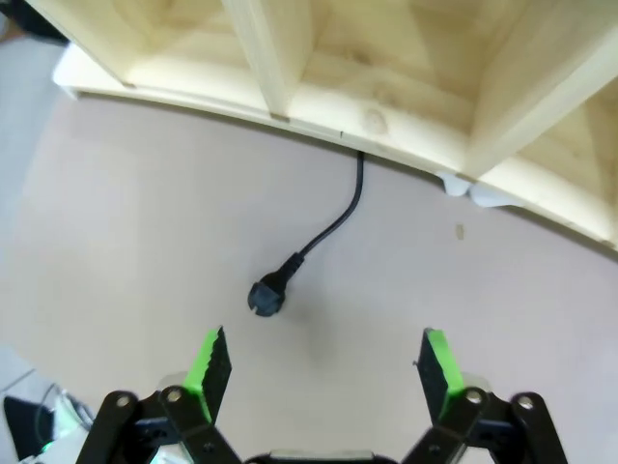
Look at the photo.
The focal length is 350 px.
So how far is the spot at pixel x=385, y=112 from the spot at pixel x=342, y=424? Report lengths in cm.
Around 32.0 centimeters.
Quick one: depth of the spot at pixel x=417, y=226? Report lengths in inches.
Around 14.1 inches.
